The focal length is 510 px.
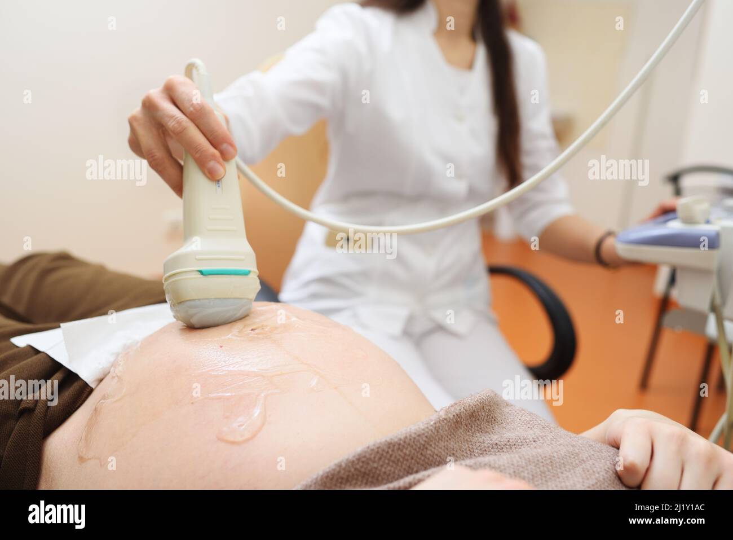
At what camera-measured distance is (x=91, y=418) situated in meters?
0.48

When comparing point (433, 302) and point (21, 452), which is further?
point (433, 302)

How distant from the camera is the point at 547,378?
3.28ft

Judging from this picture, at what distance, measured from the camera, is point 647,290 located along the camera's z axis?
9.38 feet

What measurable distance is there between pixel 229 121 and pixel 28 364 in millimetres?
372

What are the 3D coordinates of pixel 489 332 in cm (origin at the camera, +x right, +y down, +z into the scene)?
(24, 12, 100)

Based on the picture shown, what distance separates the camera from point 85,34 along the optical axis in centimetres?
67

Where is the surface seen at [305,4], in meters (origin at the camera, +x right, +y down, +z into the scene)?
(-0.08, -0.37, 0.71)

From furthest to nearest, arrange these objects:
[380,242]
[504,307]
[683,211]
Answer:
[504,307] > [380,242] > [683,211]

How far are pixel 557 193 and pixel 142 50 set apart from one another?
0.86m

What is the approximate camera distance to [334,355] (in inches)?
20.1

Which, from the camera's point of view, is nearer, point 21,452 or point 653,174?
point 21,452

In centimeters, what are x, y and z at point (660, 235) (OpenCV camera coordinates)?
(36, -4, 63)

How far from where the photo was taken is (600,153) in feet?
12.1

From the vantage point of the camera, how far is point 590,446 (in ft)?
1.31

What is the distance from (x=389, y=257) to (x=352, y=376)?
48cm

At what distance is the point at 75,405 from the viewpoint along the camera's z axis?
0.52m

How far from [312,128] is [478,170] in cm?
34

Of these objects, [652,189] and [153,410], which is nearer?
[153,410]

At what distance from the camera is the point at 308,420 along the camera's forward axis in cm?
43

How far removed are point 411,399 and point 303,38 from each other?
58 centimetres

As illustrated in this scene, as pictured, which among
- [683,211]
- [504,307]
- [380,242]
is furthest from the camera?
[504,307]

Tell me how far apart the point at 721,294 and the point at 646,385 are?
1.29 meters
